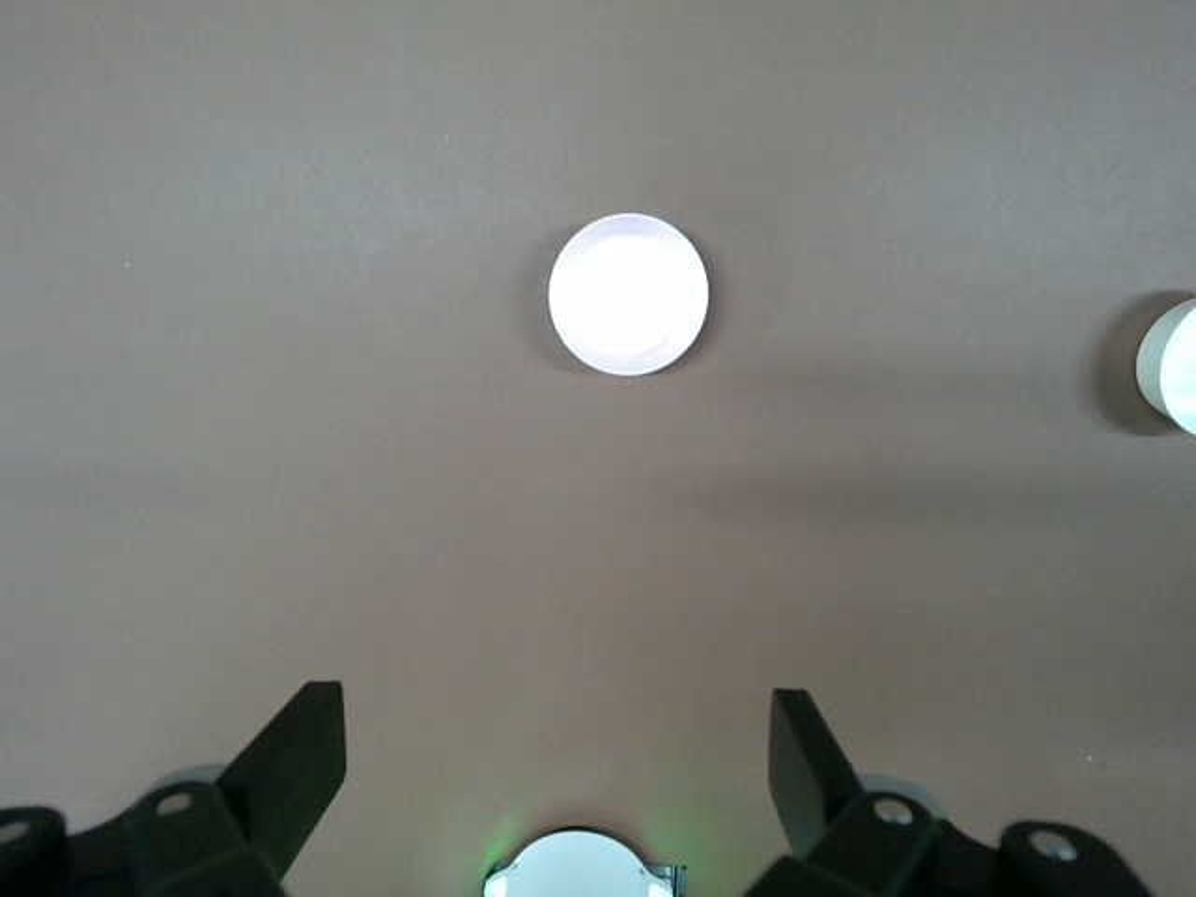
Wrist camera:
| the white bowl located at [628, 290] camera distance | 58 centimetres. |
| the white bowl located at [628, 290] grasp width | 12 centimetres. |
